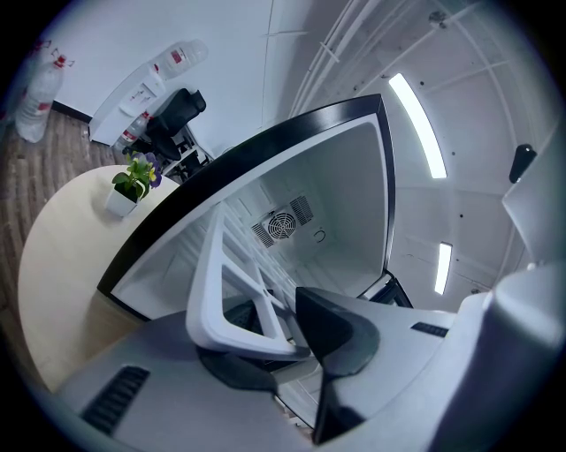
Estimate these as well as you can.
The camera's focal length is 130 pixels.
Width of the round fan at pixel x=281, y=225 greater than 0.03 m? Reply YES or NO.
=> YES
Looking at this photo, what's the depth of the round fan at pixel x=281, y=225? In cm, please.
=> 37 cm
